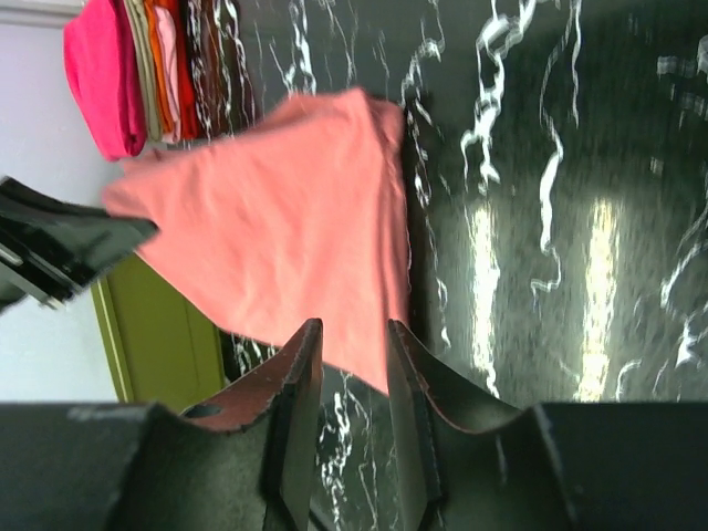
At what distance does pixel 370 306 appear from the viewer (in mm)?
312

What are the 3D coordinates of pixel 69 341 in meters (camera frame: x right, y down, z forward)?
(-0.548, 0.134, 0.811)

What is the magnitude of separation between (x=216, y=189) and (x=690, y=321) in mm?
314

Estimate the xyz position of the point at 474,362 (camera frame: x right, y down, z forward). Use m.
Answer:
(0.075, 0.060, 0.281)

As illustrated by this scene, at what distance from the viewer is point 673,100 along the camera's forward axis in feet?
0.544

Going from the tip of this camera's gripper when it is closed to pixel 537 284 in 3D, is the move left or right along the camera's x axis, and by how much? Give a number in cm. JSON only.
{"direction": "right", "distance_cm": 9.8}

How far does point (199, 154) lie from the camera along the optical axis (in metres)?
0.340

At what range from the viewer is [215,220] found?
36.1 centimetres

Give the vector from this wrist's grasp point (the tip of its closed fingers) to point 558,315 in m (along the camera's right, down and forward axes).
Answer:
(0.106, 0.004, 0.076)

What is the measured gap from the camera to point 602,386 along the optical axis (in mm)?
213

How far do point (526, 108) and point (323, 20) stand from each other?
0.199 meters

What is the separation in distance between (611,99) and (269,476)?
0.201 metres

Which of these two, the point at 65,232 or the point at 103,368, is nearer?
the point at 65,232

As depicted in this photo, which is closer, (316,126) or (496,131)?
(496,131)

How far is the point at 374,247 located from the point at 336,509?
1.210 ft

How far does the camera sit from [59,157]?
74.8 cm

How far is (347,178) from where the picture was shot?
305 mm

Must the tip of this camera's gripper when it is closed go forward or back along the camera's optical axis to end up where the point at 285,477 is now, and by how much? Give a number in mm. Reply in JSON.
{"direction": "back", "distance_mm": 79}

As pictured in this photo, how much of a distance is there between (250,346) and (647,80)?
1.897ft

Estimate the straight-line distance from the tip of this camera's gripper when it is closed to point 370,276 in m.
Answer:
0.157

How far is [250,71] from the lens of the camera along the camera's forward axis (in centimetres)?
45.3

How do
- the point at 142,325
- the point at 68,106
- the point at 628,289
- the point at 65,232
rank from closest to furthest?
the point at 628,289 < the point at 65,232 < the point at 142,325 < the point at 68,106

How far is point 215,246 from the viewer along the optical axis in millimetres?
377

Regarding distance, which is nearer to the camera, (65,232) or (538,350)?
(538,350)

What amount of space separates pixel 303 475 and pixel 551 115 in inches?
7.62

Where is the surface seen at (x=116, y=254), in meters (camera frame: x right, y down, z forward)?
(-0.207, -0.013, 0.368)

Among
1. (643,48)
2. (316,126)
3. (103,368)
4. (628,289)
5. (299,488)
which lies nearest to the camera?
(299,488)
